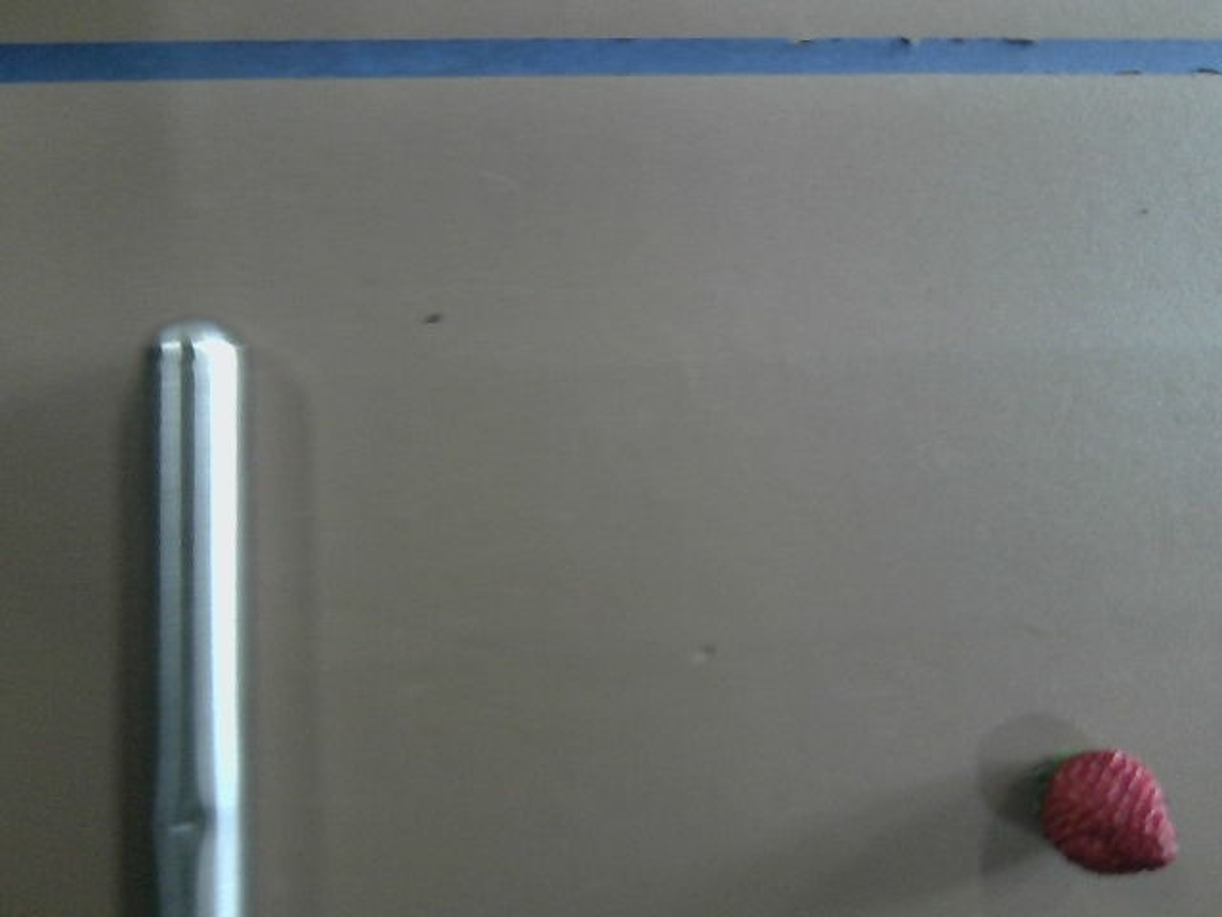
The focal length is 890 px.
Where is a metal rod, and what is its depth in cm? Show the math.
Pixel: (197, 358)
Edge pixels: (159, 619), (243, 618)
Size in the image = √((243 − 159)² + (619 − 618)²) = 84 px
Physical size ≈ 2.0 cm
Depth = focal length × physical size / size in the image = 890 × 2.0 / 84 = 21.2 cm
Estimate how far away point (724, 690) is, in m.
0.241
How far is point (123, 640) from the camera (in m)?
0.226
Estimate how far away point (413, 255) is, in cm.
23.1
